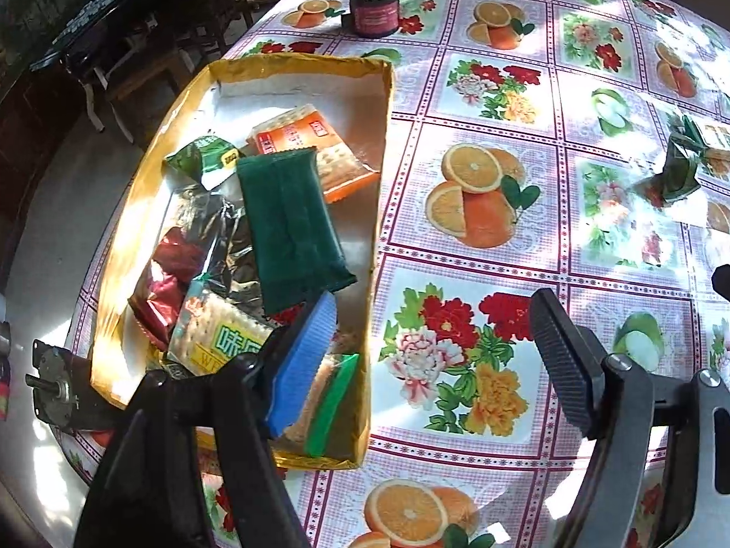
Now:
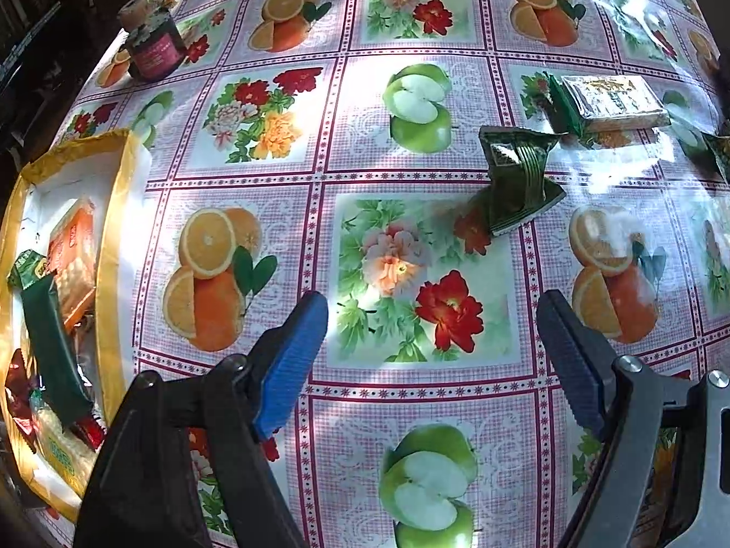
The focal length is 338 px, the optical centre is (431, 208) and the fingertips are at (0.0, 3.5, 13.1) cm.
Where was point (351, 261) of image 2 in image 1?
[591, 199]
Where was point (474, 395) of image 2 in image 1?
[661, 295]
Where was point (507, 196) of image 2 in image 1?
[674, 179]
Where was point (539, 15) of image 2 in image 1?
[673, 71]
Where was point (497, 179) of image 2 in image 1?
[671, 166]
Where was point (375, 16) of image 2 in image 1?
[569, 45]
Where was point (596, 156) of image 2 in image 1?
[709, 172]
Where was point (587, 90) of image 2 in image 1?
[704, 129]
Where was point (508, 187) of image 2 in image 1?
[677, 173]
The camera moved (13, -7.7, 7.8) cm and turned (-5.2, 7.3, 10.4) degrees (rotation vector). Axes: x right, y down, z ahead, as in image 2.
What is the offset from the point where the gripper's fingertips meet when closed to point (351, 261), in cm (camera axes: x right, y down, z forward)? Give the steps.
In image 1: (591, 199)
Lens distortion: too large to triangulate
Estimated depth ≈ 17.5 cm
Right of the camera ≈ -4.3 cm
Down from the camera ≈ 2.8 cm
From the fingertips = (right, down, depth) − fingertips = (-4.3, 2.8, 17.5) − (0.0, 3.5, 13.1) = (-4.3, -0.7, 4.4) cm
Is that point where the fingertips would close? no
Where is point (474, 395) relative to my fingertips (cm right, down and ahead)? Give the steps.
In image 1: (661, 295)
Lens distortion: large, but it mostly cancels out here
Without the rotation = (661, 295) rotated by (5.2, -7.3, -10.4) degrees = (608, 223)
Disparity in y = 223 − 395 = -172 px
Pixels from centre = 223 − 208 = 15 px
Depth = (focal length × move down − pixels from centre × move ahead) ÷ disparity = (338 × (-7.7) − 15 × 7.8) ÷ (-172) = (-2602.6 − 117) ÷ (-172) = -2719.6 ÷ (-172) = 15.8 cm
Right of the camera ≈ 2.3 cm
Down from the camera ≈ 9.9 cm
From the fingertips = (right, down, depth) − fingertips = (2.3, 9.9, 15.8) − (0.0, 3.5, 13.1) = (2.3, 6.4, 2.7) cm
Is that point where the fingertips would close? no
